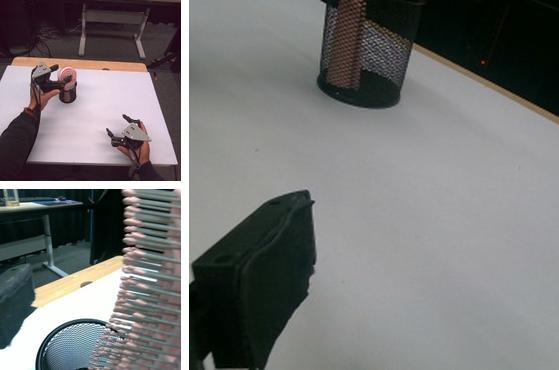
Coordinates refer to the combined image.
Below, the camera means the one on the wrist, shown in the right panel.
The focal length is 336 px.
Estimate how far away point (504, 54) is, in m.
1.718
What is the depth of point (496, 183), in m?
0.269
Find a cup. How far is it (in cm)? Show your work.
Location: (362, 49)
Endpoints: (322, 49), (410, 54)
Size in pixels = √((410 − 322)² + (54 − 49)²) = 88 px
Physical size ≈ 7.8 cm
Depth = focal length × physical size / size in pixels = 336 × 7.8 / 88 = 29.8 cm
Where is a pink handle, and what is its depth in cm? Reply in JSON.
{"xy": [348, 36], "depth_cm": 27.7}
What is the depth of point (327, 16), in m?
0.286
